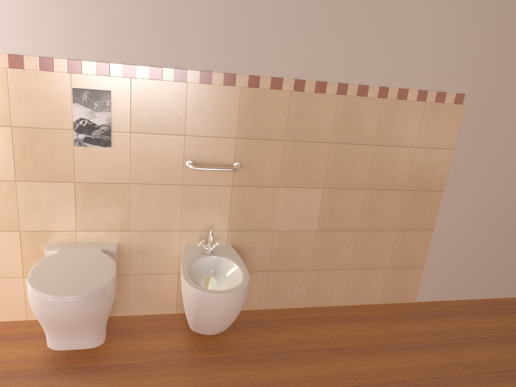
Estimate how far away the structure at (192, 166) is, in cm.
233.1
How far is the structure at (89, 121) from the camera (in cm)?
214.7
